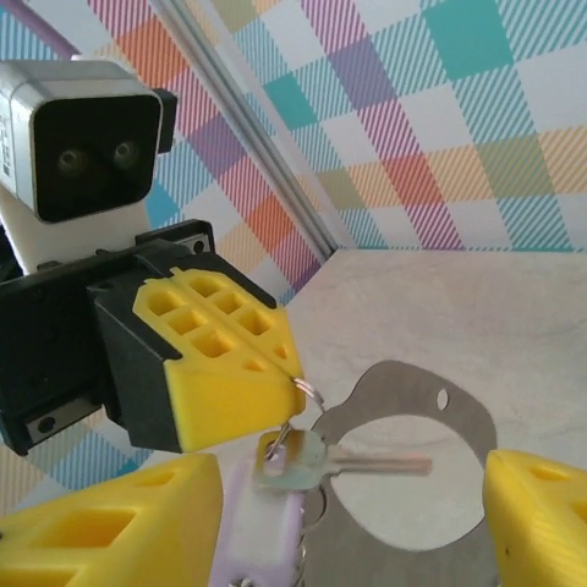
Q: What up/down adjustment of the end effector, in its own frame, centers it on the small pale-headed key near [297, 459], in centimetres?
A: down: 3.7 centimetres
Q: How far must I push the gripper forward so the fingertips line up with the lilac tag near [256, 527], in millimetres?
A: 21 millimetres
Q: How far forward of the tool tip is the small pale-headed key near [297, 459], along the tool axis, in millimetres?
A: 41 millimetres
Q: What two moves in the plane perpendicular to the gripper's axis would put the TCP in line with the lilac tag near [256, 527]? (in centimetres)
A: left: 2.5 centimetres, down: 4.3 centimetres
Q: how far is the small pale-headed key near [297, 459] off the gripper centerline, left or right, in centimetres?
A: left: 1.5 centimetres
